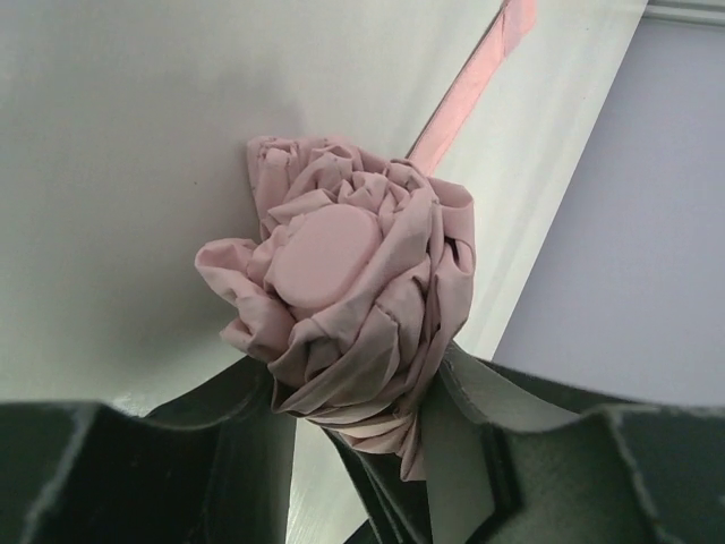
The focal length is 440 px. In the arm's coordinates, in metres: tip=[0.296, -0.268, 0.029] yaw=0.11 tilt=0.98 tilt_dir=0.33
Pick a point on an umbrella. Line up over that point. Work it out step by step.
Umbrella: pixel (338, 252)
Spot straight below the gripper: (299, 290)
Error right in the picture ≈ -0.023 m (measured parallel to the ground, though from here the point appears right of the landing spot)
Error up in the picture ≈ 0.049 m
Picture right, in the arm's axes = (cos(yaw), sin(yaw)) = (cos(0.11), sin(0.11)) = (0.994, 0.110)
Picture up, in the arm's axes = (-sin(yaw), cos(yaw)) = (-0.110, 0.994)
Move = error right · picture right + error up · picture up = -0.023 · (0.994, 0.110) + 0.049 · (-0.110, 0.994) = (-0.028, 0.046) m
New position = tip + move = (0.296, -0.268) + (-0.028, 0.046) = (0.268, -0.222) m
Length of the move = √((-0.028)² + 0.046²) = 0.054 m
Lined up already (within 0.02 m)? 0.054 ≥ 0.02, so no
